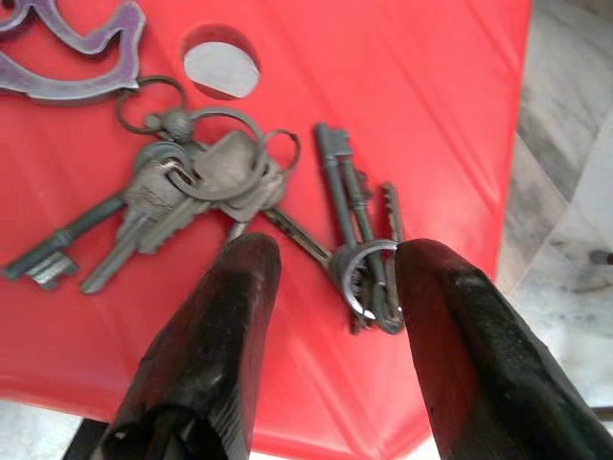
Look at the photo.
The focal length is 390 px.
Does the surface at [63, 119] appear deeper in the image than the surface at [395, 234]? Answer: no
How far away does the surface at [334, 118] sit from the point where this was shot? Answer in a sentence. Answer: Looking through the camera, the surface at [334, 118] is about 16.1 cm away.
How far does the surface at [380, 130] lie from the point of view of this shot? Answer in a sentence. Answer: From the lens, the surface at [380, 130] is about 16.1 cm away.
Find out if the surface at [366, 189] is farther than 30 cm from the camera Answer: no
